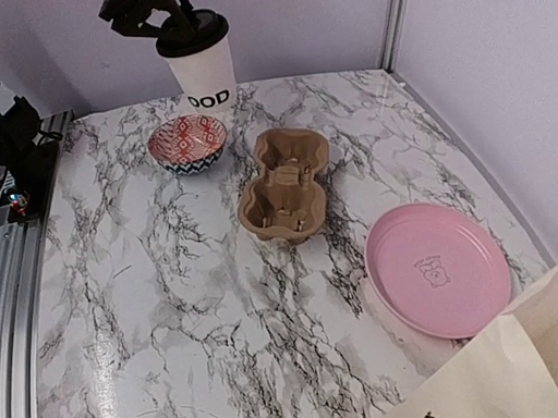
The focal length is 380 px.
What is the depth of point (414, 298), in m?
0.417
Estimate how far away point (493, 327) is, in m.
0.124
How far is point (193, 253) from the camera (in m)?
0.470
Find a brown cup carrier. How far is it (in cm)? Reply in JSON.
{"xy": [283, 201], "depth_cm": 49.8}
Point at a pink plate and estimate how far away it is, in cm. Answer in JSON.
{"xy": [436, 267], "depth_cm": 44.1}
